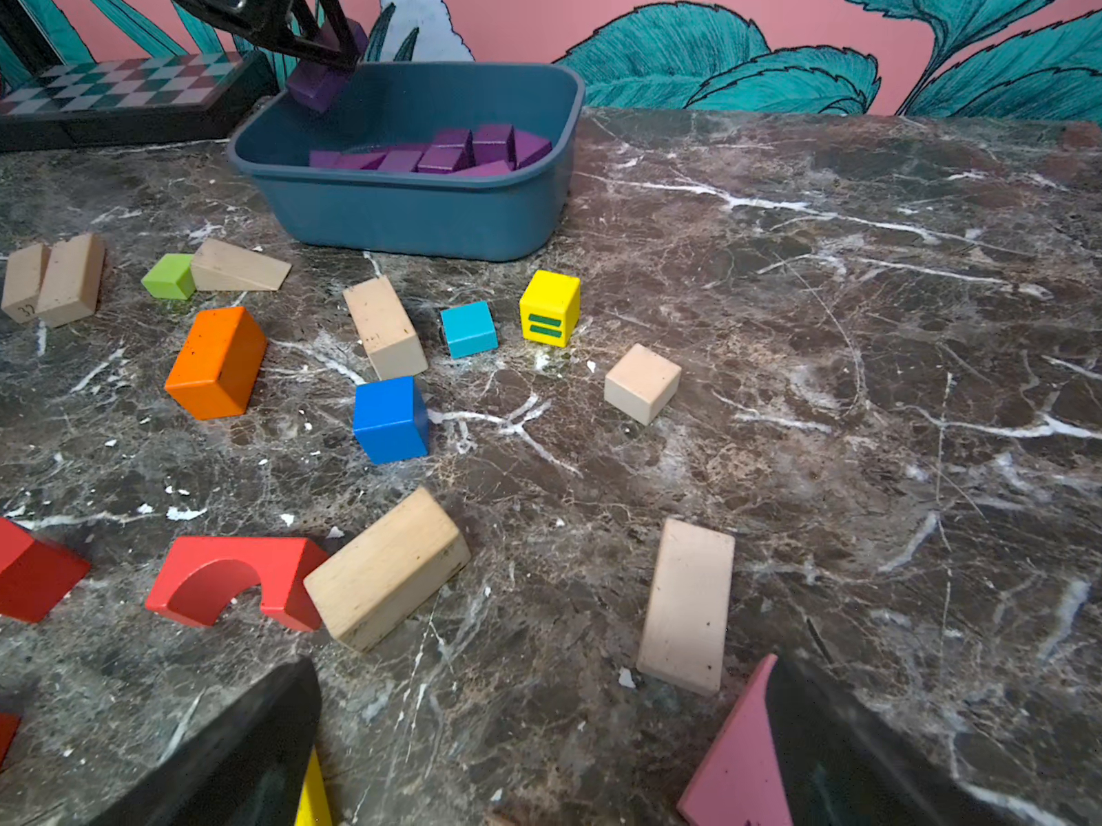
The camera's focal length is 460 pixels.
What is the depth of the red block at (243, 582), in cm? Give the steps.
Real span: about 6.3 cm
Opposite edges: (156, 579), (302, 584)
Apparent span = sqrt((302 - 156)^2 + (584 - 579)^2) = 146 px
Depth = focal length * real span / apparent span = 460 * 6.3 / 146 = 19.8 cm
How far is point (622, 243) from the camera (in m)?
0.342
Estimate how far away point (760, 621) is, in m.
0.194
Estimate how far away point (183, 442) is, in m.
0.268
